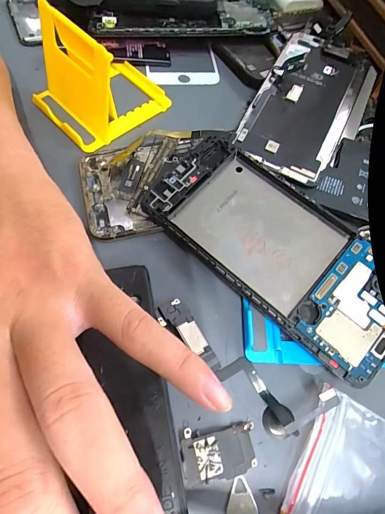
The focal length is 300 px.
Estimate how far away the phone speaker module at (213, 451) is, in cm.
14.3
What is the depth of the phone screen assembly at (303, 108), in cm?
22.0
